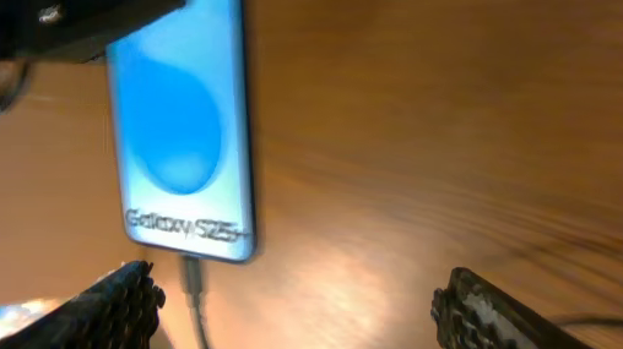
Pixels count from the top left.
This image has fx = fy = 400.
| wrist image vertical delta from the gripper axis to the phone seen at (178, 64) (centimetres; positive means down) | -3 |
| L/R of the phone seen at (178, 64) w.r.t. gripper | left |
| end effector to the phone seen at (178, 64) axial (centimetres) | 9 |
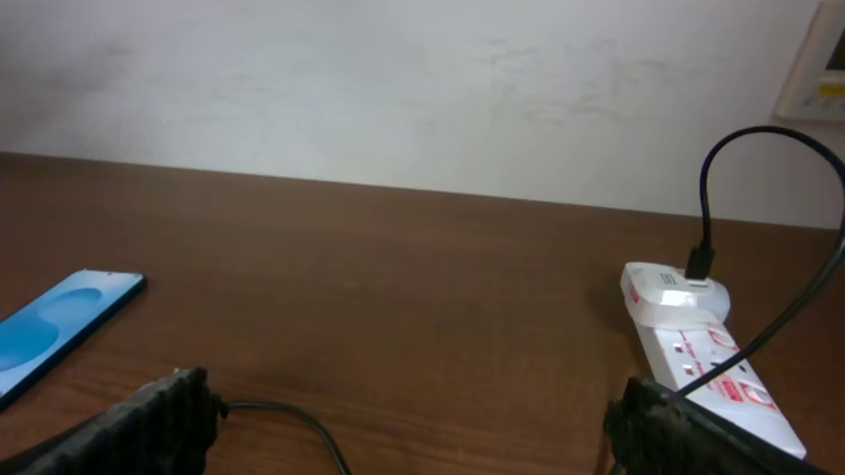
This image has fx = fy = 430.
| L/R of the phone seen at (48, 327) w.r.t. gripper | left |
| end effector to the phone seen at (48, 327) axial (centimetres) | 21 |
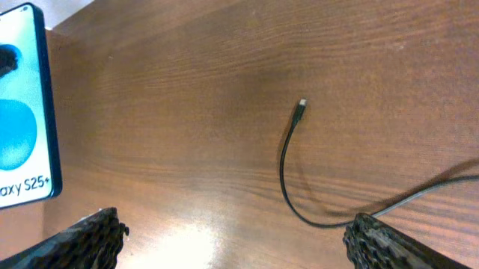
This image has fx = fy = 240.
| L/R of the phone seen at (31, 172) w.r.t. gripper | left |
| end effector to the phone seen at (31, 172) axial (centimetres) | 8 |
